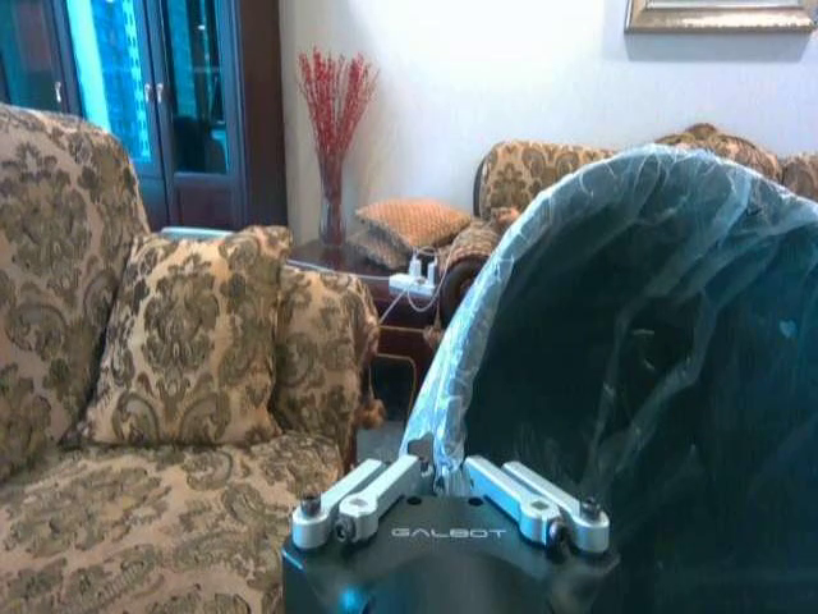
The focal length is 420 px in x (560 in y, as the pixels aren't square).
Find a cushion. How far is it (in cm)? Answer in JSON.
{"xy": [185, 371], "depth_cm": 87.1}
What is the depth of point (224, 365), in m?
0.88
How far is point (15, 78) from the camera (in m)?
2.19
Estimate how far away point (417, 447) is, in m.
0.16
